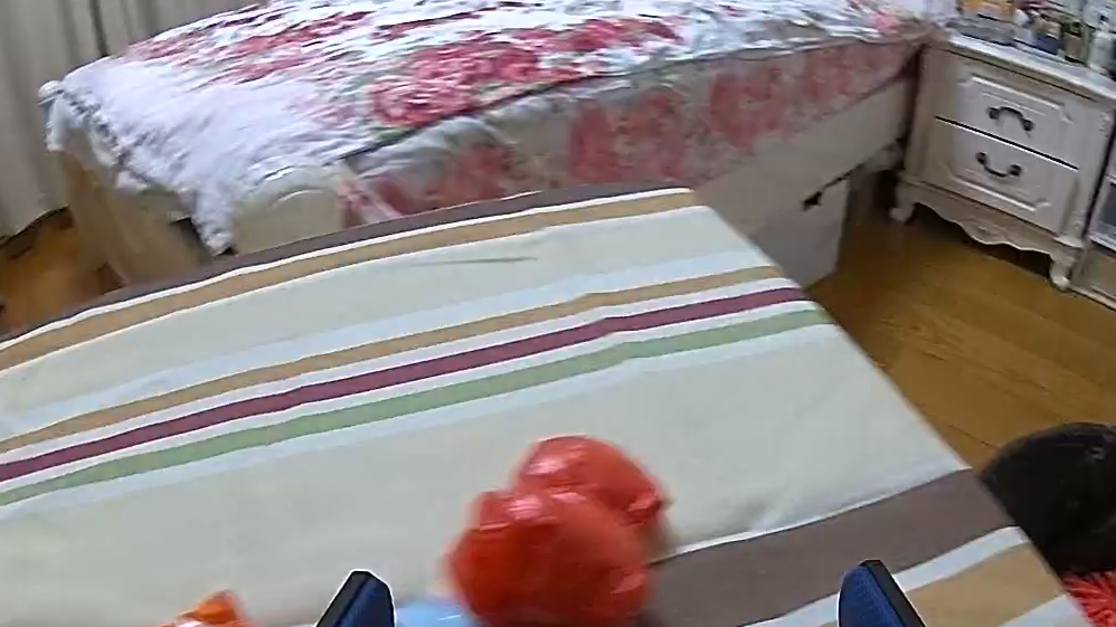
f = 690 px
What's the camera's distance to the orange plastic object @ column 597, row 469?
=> Its depth is about 19.7 centimeters.
